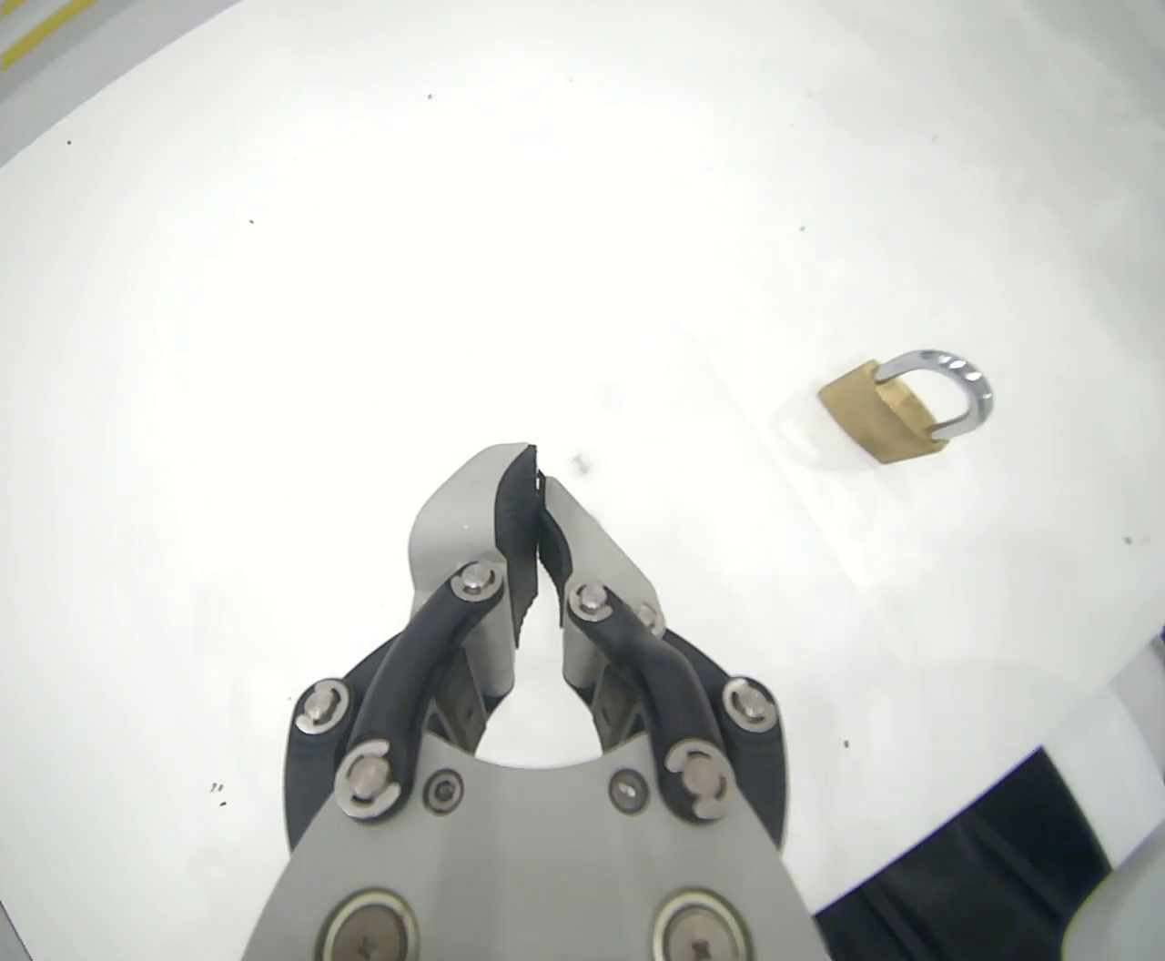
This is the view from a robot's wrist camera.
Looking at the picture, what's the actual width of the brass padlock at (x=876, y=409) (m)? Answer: 0.055 m, roughly.
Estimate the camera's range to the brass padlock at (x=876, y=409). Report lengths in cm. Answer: About 17.1 cm from the camera.
